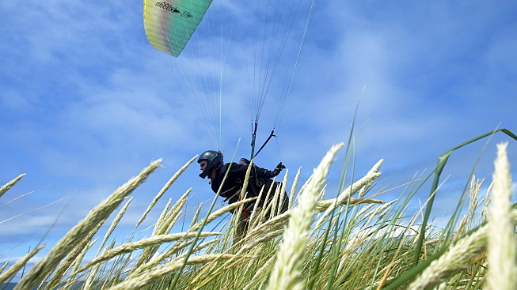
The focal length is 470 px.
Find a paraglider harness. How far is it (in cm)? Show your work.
Location: (254, 184)
Edges: (214, 178), (287, 196)
Apparent span = sqrt((287 - 214)^2 + (196 - 178)^2) = 75 px
Physical span: about 72.0 cm
Depth = focal length * physical span / apparent span = 470 * 72.0 / 75 = 451.2 cm
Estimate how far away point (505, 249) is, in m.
0.905
